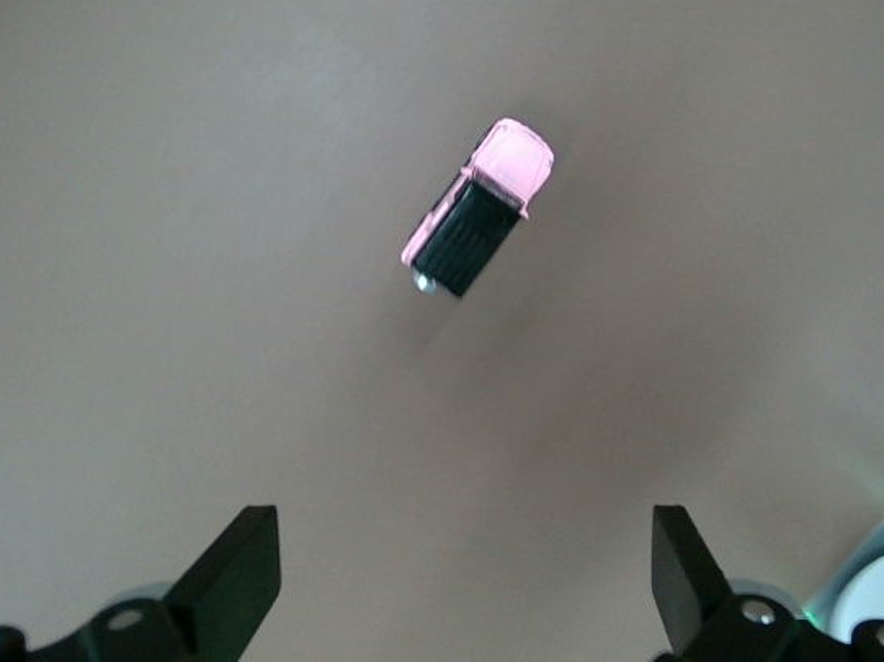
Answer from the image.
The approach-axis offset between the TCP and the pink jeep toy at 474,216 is 10.7in.
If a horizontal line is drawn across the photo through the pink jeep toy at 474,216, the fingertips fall below it.
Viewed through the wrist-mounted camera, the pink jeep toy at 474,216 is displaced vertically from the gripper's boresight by 3.1in up.
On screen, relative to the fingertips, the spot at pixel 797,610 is lower.
